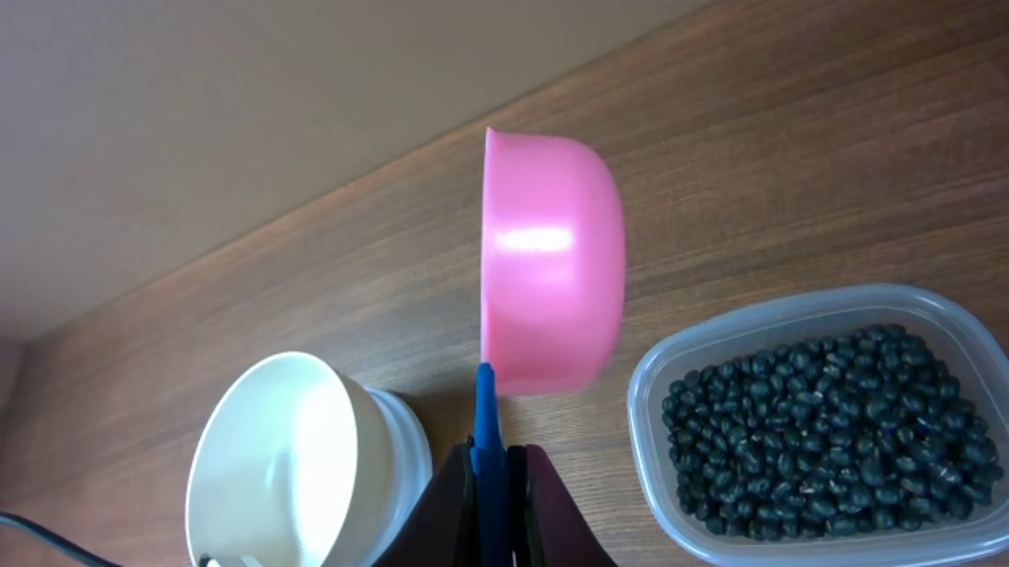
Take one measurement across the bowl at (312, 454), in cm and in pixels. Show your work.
Real size ≈ 18.1 cm
Opposite edges: (194, 459), (429, 459)
Size in the image = 429 - 194 = 235 px
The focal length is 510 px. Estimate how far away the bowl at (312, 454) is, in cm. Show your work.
Depth = focal length · real size / size in the image = 510 · 18.1 / 235 = 39.3 cm
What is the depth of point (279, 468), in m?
0.420
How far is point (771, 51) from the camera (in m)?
0.387
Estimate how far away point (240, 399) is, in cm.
40.0
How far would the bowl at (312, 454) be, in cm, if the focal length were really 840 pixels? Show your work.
Depth = focal length · real size / size in the image = 840 · 18.1 / 235 = 64.7 cm
